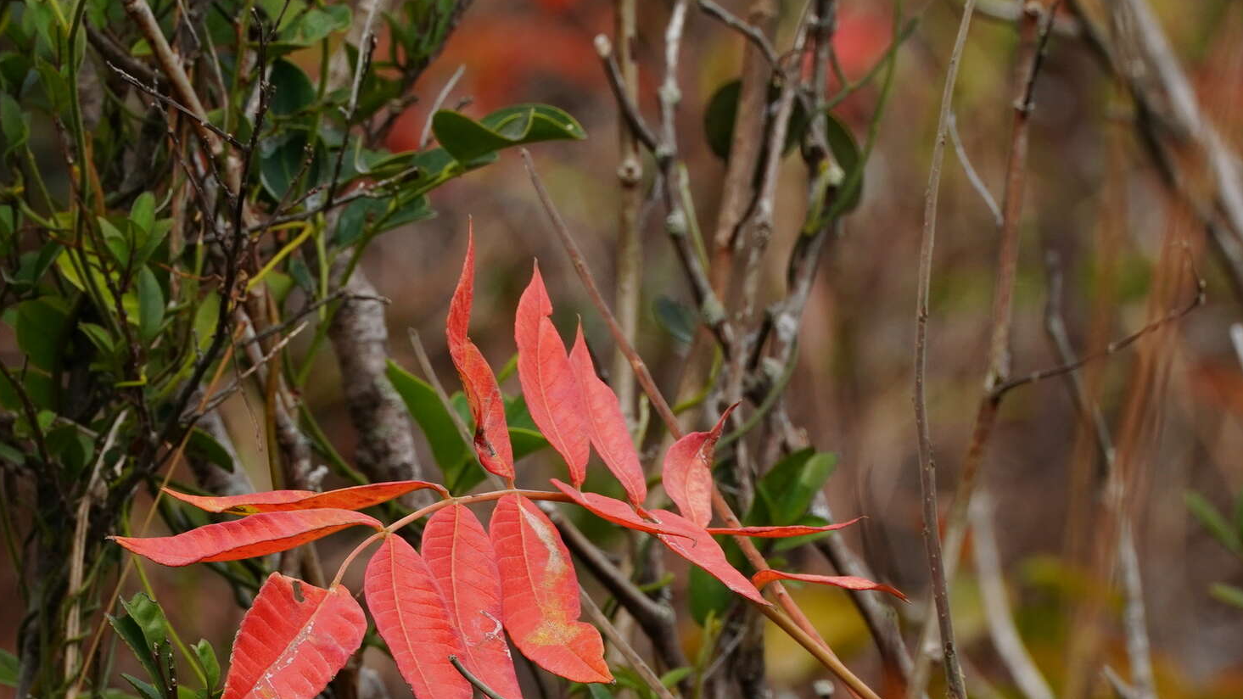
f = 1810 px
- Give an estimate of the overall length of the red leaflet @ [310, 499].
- 60 mm
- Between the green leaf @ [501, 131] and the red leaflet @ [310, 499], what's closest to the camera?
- the red leaflet
